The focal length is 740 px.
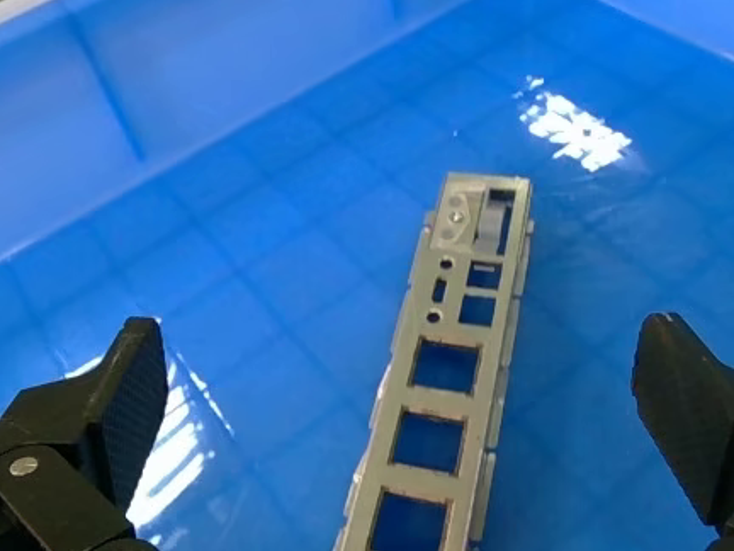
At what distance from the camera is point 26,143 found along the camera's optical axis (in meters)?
0.257

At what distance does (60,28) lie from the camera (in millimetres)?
242

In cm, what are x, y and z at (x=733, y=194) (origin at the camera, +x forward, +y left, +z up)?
(23.7, -11.6, 2.6)

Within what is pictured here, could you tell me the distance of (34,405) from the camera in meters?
0.121

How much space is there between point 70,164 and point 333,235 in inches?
4.03

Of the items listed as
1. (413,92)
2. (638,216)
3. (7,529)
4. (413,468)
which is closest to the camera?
(7,529)

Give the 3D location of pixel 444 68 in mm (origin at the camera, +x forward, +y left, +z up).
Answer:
(305, -31, 84)

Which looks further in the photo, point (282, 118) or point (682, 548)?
point (282, 118)

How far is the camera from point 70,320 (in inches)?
9.97

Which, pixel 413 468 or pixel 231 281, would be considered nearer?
pixel 413 468

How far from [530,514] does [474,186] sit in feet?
0.323

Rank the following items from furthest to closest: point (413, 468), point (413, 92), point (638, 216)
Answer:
point (413, 92) → point (638, 216) → point (413, 468)

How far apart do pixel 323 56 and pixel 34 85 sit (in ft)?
0.376

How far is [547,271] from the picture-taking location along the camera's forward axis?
231mm

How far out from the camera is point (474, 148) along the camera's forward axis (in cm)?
27.3

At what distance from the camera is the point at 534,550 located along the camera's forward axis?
179 mm

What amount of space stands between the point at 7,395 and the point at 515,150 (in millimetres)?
193

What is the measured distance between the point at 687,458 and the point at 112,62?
22.0 centimetres

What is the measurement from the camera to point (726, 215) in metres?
0.232

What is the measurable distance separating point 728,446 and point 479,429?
64 millimetres

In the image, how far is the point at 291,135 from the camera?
0.296 metres

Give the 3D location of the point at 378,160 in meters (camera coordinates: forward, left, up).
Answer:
(0.278, -0.004, 0.043)
